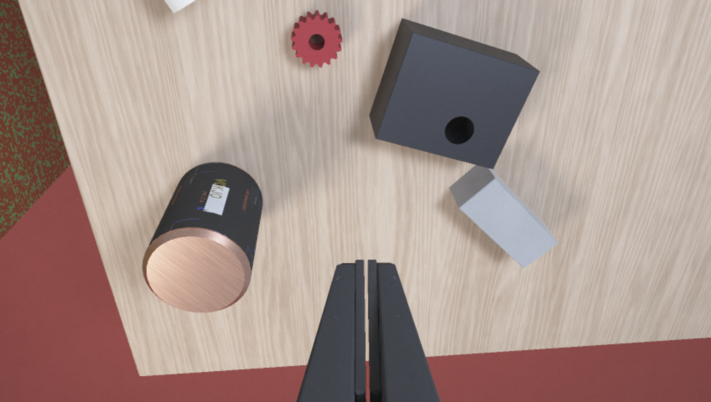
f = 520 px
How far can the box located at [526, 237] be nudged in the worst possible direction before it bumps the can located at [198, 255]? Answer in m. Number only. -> 0.165
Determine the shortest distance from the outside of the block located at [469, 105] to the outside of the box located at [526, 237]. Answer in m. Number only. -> 0.016
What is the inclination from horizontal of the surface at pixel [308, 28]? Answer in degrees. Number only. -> 0
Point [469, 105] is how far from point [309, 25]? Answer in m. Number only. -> 0.128
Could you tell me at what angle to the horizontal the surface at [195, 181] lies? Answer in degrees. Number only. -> 90
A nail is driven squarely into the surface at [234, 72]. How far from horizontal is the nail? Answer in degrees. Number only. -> 90
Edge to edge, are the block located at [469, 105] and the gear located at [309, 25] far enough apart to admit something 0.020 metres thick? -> yes
